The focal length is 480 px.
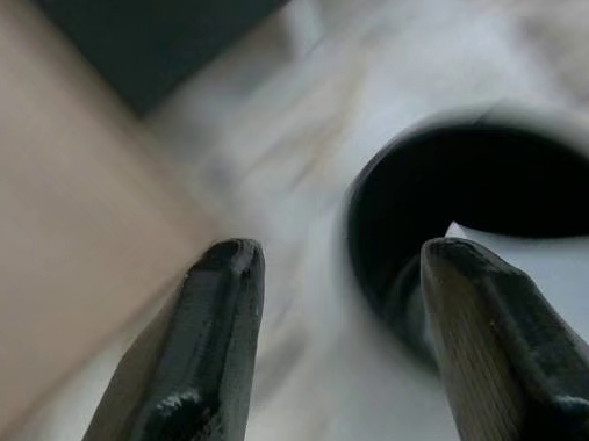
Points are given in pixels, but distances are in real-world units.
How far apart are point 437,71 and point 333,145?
0.240m

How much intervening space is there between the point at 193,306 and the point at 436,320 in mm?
50

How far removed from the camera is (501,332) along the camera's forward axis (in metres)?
0.063

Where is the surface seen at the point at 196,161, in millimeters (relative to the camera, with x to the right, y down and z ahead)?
(-181, -110, 888)

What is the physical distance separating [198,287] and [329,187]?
750 millimetres

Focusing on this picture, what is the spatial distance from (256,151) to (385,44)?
12.91 inches

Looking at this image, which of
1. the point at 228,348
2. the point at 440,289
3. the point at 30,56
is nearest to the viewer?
the point at 228,348

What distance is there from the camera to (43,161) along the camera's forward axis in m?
0.433

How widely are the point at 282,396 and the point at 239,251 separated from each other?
0.644m

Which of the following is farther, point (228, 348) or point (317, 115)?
point (317, 115)

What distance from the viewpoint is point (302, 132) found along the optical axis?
2.850 feet

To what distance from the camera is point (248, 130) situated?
895mm

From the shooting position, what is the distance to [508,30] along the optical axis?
0.871 meters

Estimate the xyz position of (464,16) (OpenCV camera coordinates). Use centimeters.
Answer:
(32.7, -39.4, 90.2)

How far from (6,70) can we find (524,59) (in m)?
0.813

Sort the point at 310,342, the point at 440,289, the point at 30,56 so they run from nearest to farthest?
the point at 440,289
the point at 30,56
the point at 310,342

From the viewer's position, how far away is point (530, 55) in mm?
843

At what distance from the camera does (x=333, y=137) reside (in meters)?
0.851

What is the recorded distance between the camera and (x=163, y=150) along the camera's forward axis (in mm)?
914

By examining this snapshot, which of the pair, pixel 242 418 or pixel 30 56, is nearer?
pixel 242 418

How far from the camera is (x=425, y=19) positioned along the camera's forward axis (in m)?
0.918

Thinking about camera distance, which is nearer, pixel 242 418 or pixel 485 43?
pixel 242 418

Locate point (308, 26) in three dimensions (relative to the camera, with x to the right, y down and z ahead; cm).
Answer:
(2.7, -37.2, 90.3)
